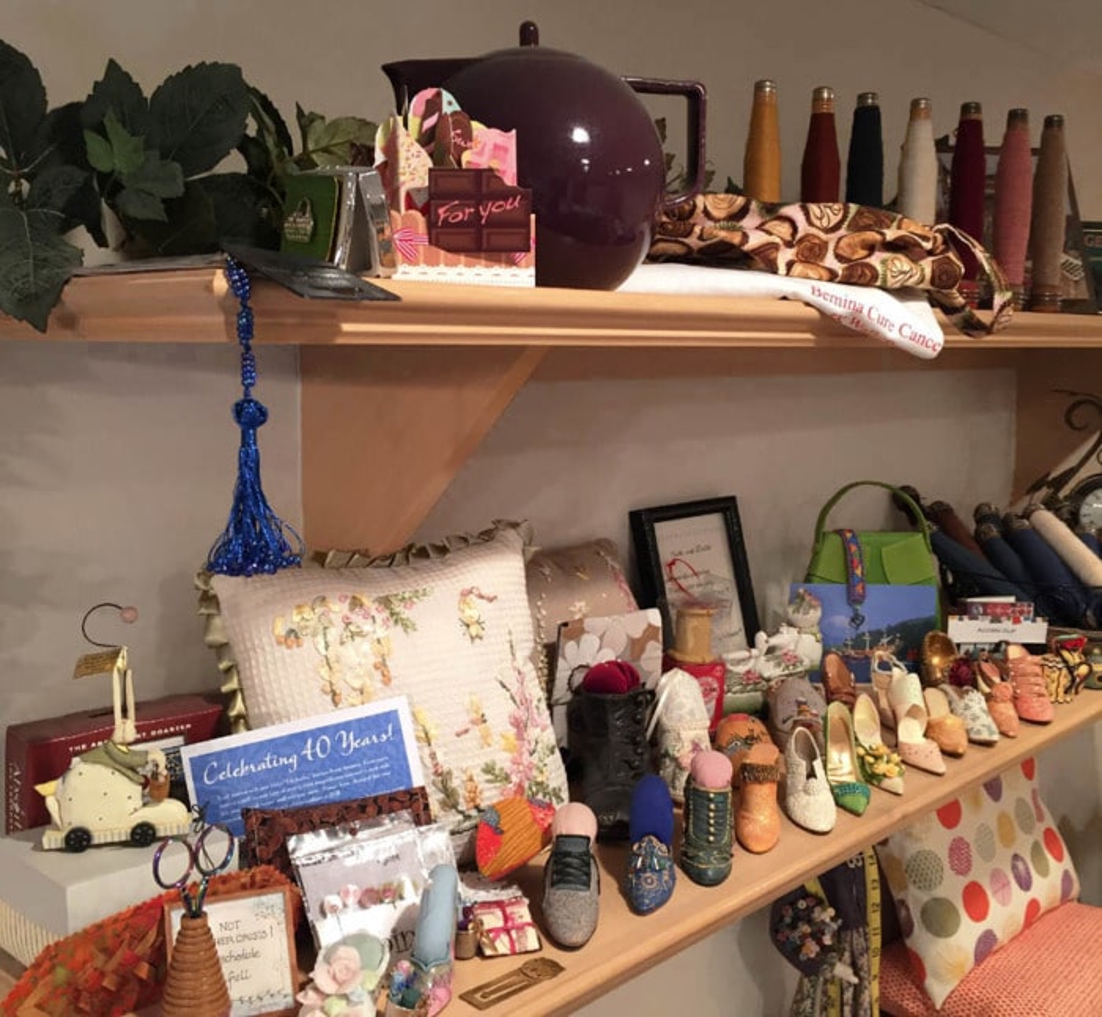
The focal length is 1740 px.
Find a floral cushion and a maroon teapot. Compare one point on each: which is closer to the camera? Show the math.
Floral cushion: at (408, 654), depth ≈ 144.5 cm
Maroon teapot: at (572, 148), depth ≈ 130.1 cm
Depths: 130.1 < 144.5
Answer: maroon teapot
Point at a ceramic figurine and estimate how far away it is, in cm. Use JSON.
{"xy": [114, 783], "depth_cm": 131.2}
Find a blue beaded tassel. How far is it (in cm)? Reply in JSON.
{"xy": [251, 506], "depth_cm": 122.7}
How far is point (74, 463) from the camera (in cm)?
142.8
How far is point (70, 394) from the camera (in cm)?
142.0
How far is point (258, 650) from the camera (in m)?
1.390
